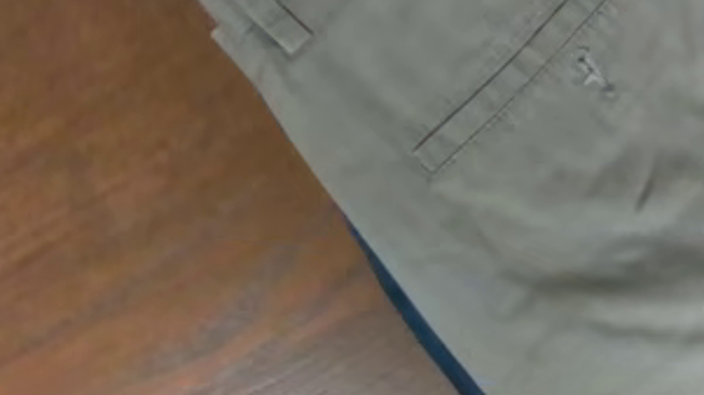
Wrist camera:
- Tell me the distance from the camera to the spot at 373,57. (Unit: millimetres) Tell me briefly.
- It's about 269 mm away.
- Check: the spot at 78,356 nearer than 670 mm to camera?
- Yep
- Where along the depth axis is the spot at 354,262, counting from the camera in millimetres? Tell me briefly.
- Maybe 301 mm.
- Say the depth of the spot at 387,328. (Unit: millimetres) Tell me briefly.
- I'd say 302 mm.
